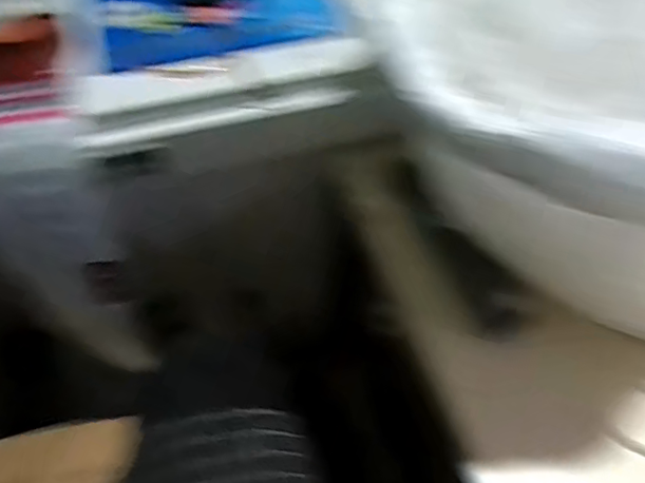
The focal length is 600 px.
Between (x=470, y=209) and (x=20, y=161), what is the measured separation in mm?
383

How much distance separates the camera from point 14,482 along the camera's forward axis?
847mm

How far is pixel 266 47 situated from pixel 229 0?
0.088m

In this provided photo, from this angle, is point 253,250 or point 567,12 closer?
point 567,12

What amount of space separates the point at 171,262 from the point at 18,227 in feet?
0.617

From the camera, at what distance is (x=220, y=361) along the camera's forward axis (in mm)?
780

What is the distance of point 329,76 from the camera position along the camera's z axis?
555 mm

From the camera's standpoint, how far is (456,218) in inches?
20.58

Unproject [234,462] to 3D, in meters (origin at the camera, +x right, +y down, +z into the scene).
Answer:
(-0.062, 0.157, 0.431)

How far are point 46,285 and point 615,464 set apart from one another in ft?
1.795

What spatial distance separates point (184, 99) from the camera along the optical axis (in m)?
0.550

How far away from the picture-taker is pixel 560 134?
0.883 feet

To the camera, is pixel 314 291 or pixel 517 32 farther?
pixel 314 291

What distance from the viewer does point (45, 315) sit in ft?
2.820

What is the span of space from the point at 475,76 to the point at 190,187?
16.71 inches

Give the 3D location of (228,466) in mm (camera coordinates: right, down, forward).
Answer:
(-67, 159, 429)

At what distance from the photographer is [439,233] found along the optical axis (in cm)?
55.3

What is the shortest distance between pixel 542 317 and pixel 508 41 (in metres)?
0.297

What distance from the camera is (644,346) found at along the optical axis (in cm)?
53.7

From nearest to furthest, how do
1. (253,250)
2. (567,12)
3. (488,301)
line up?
(567,12)
(488,301)
(253,250)

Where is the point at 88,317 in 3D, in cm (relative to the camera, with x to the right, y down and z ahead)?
(-24.5, 7.9, 62.9)

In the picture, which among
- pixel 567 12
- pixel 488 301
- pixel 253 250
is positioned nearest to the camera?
pixel 567 12
